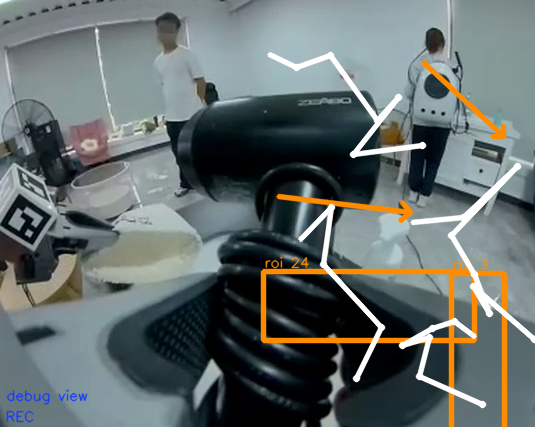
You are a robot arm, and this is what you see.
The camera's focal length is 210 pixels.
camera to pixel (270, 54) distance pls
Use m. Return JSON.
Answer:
{"answer_m": 3.11}
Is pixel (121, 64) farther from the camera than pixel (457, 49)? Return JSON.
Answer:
{"answer": true}
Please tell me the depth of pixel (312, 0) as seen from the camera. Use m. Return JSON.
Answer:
{"answer_m": 2.02}
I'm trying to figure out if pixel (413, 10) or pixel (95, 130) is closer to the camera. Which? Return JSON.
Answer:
{"answer": "pixel (413, 10)"}
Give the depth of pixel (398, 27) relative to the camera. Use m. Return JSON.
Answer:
{"answer_m": 1.50}
